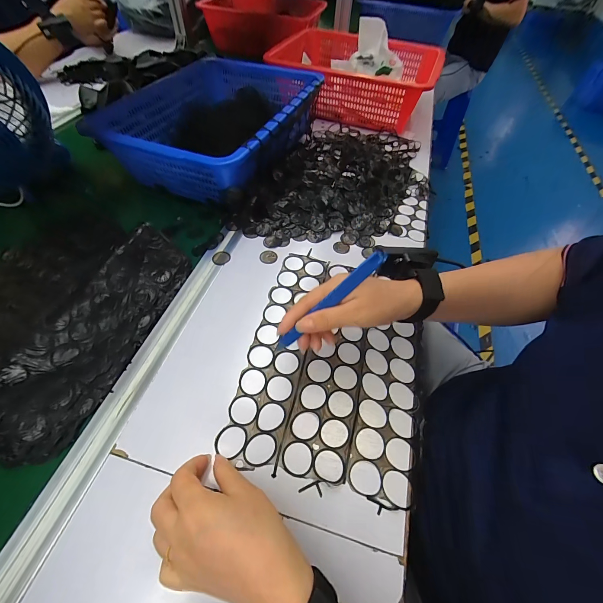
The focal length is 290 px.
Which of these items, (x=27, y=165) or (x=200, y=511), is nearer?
(x=200, y=511)

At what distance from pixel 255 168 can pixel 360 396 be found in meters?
0.391

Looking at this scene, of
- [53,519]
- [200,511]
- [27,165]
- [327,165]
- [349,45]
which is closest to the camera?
[200,511]

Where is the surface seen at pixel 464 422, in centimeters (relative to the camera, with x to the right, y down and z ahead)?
(17.4, 12.9, 31.2)

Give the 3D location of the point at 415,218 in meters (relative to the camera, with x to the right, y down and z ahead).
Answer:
(0.210, -0.153, 0.537)

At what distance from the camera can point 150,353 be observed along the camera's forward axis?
0.361 m

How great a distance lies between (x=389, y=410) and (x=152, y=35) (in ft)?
4.529

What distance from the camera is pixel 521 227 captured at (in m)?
1.713

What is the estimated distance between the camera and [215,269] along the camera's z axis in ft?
1.464

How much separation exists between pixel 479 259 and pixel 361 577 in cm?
159.1

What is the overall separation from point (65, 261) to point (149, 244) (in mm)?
149

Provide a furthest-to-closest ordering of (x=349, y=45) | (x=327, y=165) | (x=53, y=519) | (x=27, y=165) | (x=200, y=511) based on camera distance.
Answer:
1. (x=349, y=45)
2. (x=327, y=165)
3. (x=27, y=165)
4. (x=53, y=519)
5. (x=200, y=511)

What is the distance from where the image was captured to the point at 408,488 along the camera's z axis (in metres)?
0.293

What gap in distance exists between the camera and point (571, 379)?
0.712 feet

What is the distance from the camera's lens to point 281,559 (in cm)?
20.4

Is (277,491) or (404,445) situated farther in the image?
(404,445)

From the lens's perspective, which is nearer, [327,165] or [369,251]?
[369,251]

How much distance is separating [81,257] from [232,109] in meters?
0.451

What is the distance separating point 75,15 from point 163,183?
613 mm

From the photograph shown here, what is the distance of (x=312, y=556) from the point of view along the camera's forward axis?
259mm

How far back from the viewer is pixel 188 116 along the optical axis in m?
0.620

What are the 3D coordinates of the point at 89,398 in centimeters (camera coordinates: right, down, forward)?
(-23.8, 10.9, 32.9)

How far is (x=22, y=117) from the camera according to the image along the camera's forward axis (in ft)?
1.420
